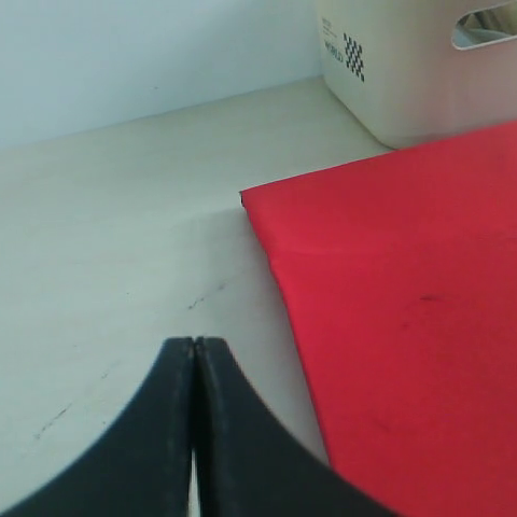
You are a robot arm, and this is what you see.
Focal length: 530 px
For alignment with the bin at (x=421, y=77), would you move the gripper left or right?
right
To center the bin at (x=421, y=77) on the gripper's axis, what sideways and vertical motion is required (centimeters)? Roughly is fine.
right by 18cm / up by 4cm
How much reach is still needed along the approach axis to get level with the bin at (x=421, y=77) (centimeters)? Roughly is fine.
34cm
